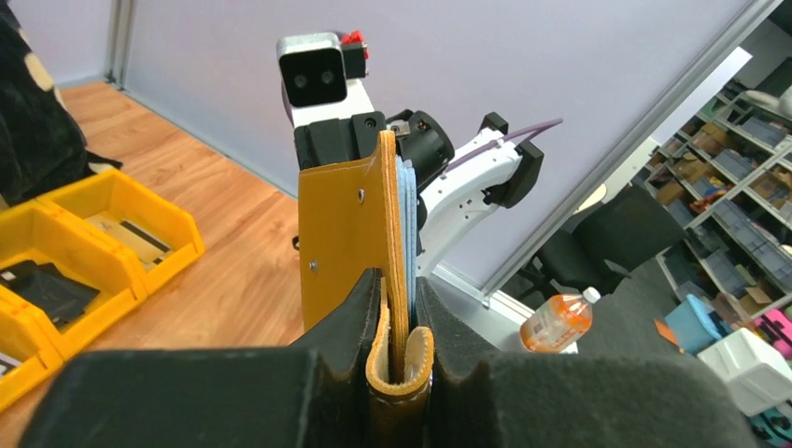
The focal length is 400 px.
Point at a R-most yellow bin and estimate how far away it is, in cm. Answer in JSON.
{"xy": [108, 196], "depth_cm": 62.0}
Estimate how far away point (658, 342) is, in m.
3.369
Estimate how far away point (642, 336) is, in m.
3.283
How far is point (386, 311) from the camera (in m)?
0.103
